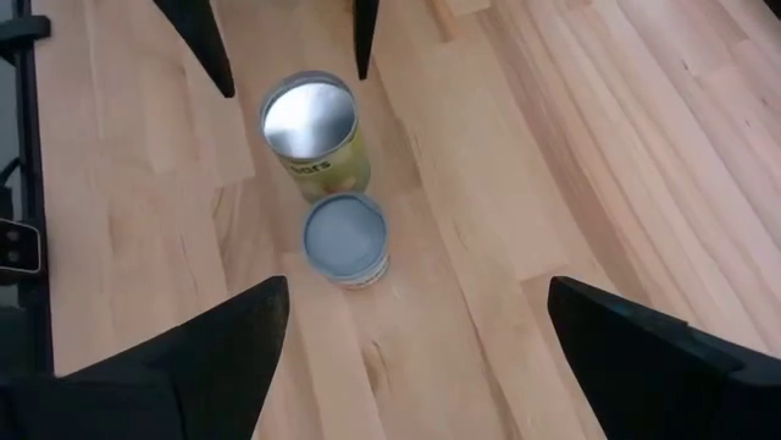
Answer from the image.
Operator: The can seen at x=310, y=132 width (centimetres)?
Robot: roughly 5.9 centimetres
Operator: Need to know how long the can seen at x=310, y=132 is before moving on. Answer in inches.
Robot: roughly 3.4 inches
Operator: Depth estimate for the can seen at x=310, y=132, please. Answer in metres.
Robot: roughly 0.263 metres
